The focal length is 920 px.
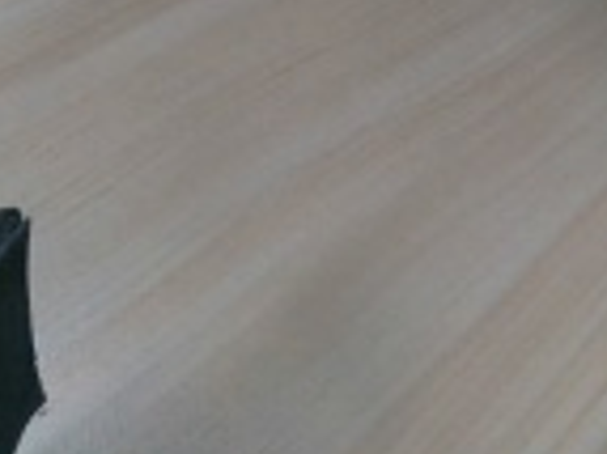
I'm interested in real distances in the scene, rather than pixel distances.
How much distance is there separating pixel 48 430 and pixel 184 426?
1.9 cm

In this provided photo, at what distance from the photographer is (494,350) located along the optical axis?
0.152m

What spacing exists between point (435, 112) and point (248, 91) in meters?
0.037

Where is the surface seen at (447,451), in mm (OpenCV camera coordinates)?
(21, 33, 139)

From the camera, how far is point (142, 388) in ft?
0.427

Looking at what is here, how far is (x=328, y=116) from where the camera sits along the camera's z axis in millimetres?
170

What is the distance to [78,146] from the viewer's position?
5.92 inches

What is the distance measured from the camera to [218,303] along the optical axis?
142 mm

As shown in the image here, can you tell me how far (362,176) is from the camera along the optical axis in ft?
0.542

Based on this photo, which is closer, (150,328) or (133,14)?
(150,328)

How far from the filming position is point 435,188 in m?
0.168

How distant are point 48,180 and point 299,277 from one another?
1.70 inches

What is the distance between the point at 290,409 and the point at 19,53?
78 mm

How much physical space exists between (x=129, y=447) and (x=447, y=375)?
0.052 m

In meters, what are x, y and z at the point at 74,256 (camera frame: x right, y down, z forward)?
(-0.035, 0.004, 0.139)

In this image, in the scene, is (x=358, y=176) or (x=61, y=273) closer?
(x=61, y=273)

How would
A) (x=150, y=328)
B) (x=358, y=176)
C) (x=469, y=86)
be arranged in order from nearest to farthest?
(x=150, y=328) < (x=358, y=176) < (x=469, y=86)

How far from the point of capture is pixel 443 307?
154 mm

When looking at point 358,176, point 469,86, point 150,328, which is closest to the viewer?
point 150,328

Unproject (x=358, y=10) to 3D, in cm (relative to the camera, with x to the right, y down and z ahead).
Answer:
(1.1, -4.5, 19.0)

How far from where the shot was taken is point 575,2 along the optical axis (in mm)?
214

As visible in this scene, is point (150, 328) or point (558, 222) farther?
point (558, 222)

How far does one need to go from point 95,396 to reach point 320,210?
0.051 metres
